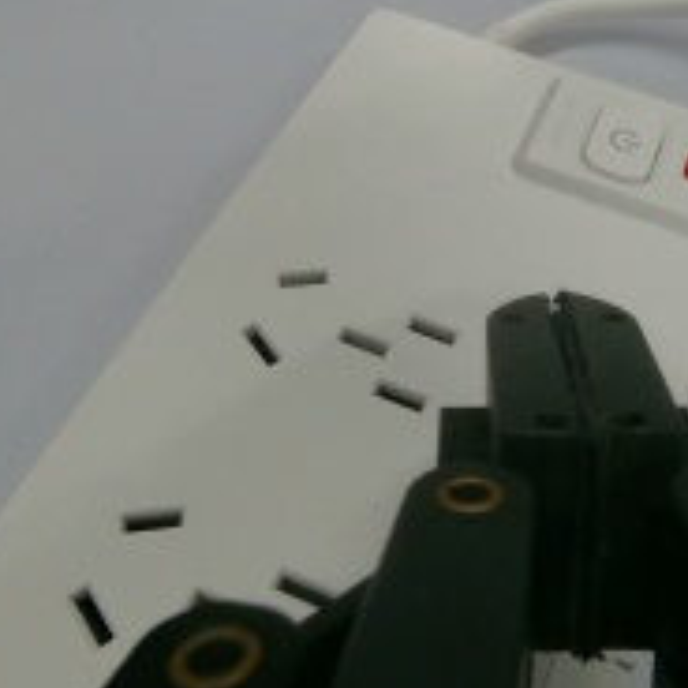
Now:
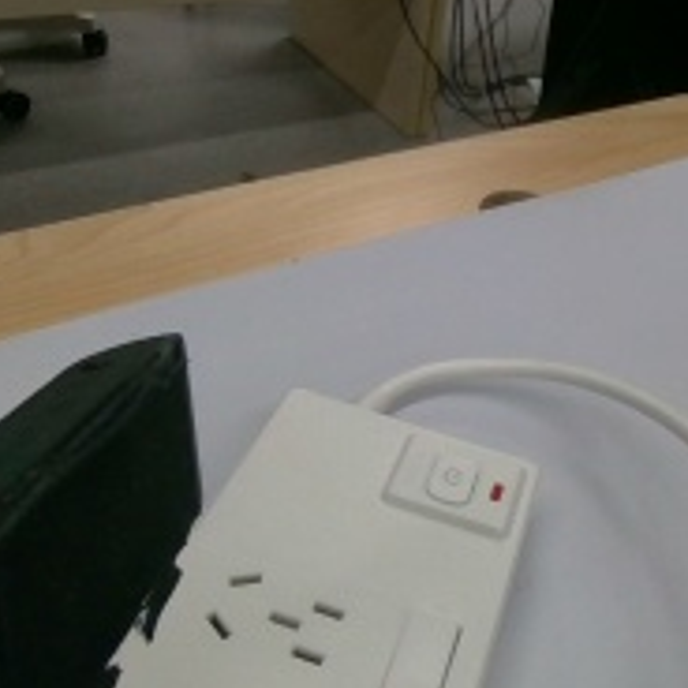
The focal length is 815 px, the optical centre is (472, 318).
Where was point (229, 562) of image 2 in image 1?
[277, 252]
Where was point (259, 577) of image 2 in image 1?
[324, 276]
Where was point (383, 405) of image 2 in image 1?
[510, 43]
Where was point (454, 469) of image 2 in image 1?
[625, 130]
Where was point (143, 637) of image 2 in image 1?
[147, 357]
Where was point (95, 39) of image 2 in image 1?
out of view
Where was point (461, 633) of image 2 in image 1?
hidden
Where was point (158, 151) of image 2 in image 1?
out of view
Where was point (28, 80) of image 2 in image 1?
out of view
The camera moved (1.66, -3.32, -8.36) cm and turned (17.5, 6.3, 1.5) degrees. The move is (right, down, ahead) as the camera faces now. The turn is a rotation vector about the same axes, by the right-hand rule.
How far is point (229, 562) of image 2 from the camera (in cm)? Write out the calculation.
Match in image 1: (277, 252)
Lens distortion: small
Corrected for the turn = (277, 252) rotated by (-17.5, -6.3, -1.5) degrees = (174, 513)
Parallax in x = 174 - 229 = -55 px
Pixels from centre = 174 - 472 = -298 px
Depth = (focal length · move right - pixels from centre · move ahead) / parallax = (815 · 1.66 - (-298) · (-8.36)) / (-55) = (1352.9 - 2491.28) / (-55) = -1138.38 / (-55) = 20.7 cm
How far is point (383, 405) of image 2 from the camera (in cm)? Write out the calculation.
Match in image 1: (510, 43)
Lens distortion: small
Corrected for the turn = (510, 43) rotated by (-17.5, -6.3, -1.5) degrees = (416, 302)
Parallax in y = 302 - 405 = -103 px
Pixels from centre = 302 - 318 = -16 px
Depth = (focal length · move down - pixels from centre · move ahead) / parallax = (815 · (-3.32) - (-16) · (-8.36)) / (-103) = (-2705.8 - 133.76) / (-103) = -2839.56 / (-103) = 27.6 cm
